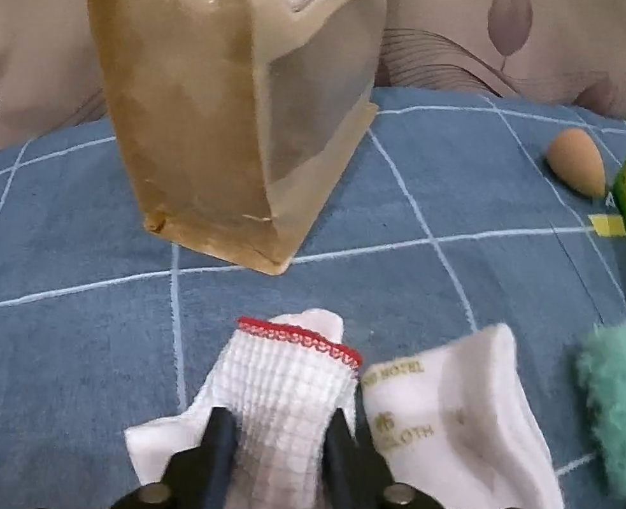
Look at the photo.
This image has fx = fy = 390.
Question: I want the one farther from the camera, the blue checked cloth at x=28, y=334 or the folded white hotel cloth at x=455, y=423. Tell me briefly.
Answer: Farther: the blue checked cloth

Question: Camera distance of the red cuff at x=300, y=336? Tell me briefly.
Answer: 0.116m, roughly.

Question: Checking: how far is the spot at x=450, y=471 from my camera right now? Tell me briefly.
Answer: I'd estimate 0.099m.

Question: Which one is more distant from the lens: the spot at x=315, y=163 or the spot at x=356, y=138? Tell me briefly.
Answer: the spot at x=356, y=138

